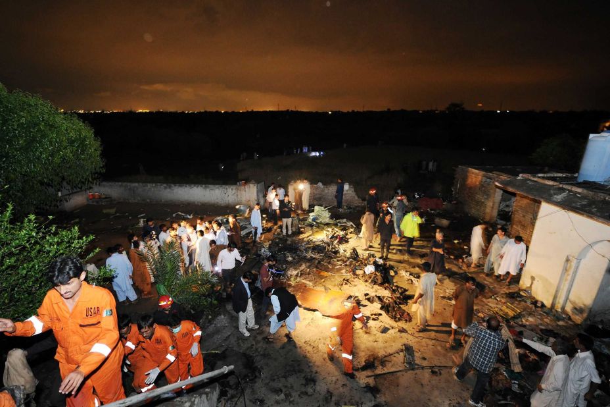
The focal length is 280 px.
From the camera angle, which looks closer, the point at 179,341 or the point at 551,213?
the point at 179,341

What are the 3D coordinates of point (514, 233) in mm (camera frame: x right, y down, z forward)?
(8265, 1181, 11133)

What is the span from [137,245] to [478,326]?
792 centimetres

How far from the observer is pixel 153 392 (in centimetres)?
281

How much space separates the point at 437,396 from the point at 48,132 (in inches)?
392

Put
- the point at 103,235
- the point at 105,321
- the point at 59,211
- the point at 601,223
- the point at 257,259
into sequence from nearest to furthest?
the point at 105,321 → the point at 601,223 → the point at 257,259 → the point at 103,235 → the point at 59,211

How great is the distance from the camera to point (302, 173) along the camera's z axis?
19703mm

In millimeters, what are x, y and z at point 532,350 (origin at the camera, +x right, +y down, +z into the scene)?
(4744, 3055, 5891)

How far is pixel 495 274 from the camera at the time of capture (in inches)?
339

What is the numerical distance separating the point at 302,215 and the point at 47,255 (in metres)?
11.2

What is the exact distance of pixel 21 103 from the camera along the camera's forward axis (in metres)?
6.43

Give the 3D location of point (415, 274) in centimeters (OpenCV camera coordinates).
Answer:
(351, 225, 898)

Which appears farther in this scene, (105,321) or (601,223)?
(601,223)

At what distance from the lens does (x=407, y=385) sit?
519 centimetres

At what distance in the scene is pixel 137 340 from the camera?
14.3ft

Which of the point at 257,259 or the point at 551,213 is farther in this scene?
the point at 257,259

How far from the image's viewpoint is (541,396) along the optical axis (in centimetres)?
433

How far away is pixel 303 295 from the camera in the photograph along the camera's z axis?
7.97m

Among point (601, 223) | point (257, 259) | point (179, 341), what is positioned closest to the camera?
point (179, 341)

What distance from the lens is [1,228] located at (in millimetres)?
3705

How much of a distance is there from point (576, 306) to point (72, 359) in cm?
979

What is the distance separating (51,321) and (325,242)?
875 centimetres

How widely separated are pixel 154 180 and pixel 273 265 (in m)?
14.5
